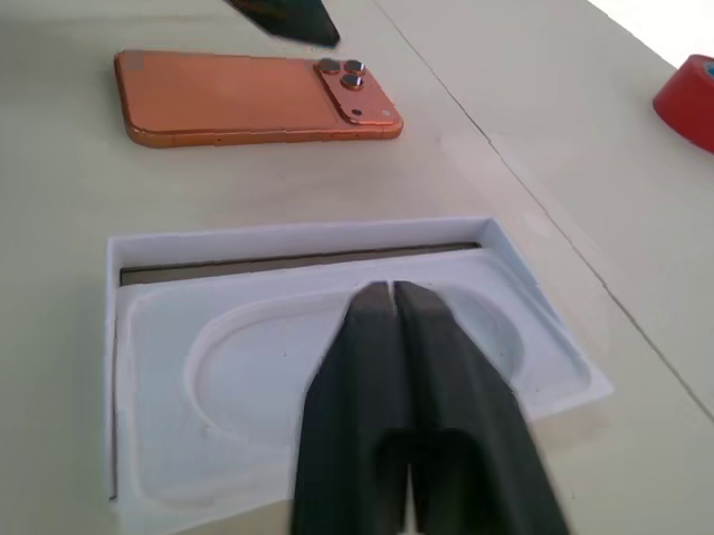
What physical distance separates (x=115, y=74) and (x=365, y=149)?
0.501ft

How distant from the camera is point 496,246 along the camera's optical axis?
23.6 centimetres

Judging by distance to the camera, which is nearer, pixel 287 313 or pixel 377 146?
pixel 287 313

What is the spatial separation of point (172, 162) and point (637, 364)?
26.5cm

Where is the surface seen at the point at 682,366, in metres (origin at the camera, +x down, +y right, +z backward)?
(0.054, 0.176, -0.238)

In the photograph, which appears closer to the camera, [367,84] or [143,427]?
[143,427]

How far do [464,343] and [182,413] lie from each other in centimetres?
11.1

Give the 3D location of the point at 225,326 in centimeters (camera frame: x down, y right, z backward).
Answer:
(2.3, -5.0, -16.7)

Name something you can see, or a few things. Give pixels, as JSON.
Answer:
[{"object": "white insert", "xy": [268, 362]}]

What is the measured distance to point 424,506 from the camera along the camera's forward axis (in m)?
0.064

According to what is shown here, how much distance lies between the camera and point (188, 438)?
13.9cm

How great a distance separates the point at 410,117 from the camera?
33.0 centimetres

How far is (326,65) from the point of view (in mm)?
297

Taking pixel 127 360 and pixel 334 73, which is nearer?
pixel 127 360

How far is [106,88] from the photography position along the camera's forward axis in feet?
0.840

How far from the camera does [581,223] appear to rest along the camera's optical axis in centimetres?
29.9

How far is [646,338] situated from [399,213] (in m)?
0.156

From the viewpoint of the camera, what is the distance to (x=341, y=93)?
0.287 meters
